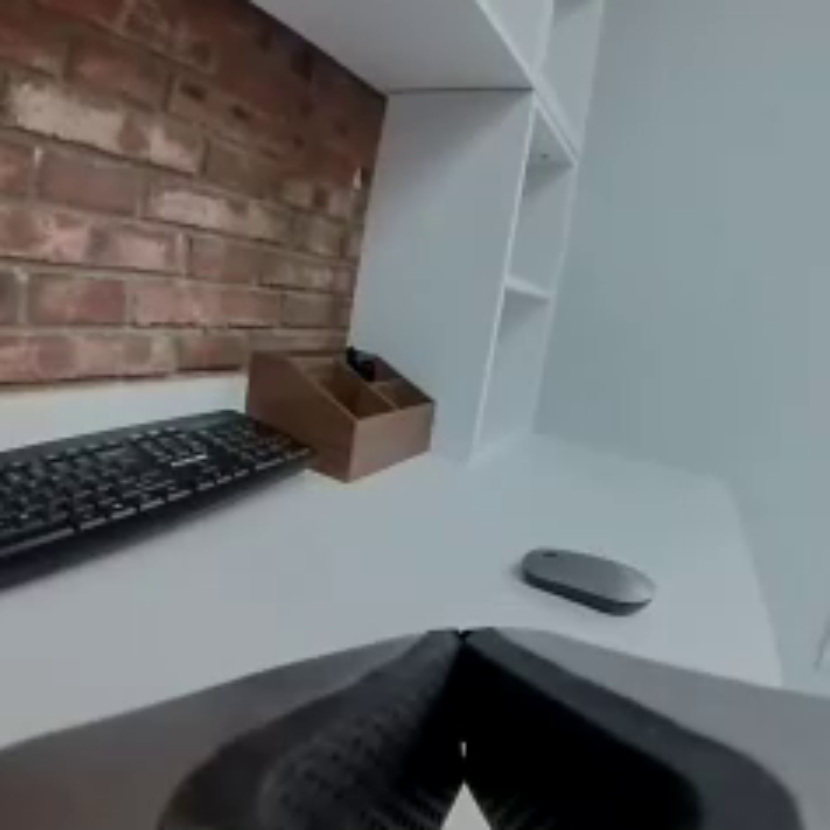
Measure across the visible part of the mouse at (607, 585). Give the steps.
Physical size ~ 10.8 cm
Opposite edges: (524, 558), (654, 601)
Size in pixels = sqrt((654 - 524)**2 + (601 - 558)**2) = 137 px
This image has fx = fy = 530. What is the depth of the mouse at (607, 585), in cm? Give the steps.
Distance = focal length * physical size / size in pixels = 530 * 10.8 / 137 = 41.8 cm
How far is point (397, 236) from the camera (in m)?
0.736
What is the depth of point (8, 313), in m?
0.409
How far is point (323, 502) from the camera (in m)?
0.497
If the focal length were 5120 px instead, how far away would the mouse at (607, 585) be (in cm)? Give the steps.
Distance = focal length * physical size / size in pixels = 5120 * 10.8 / 137 = 403.6 cm
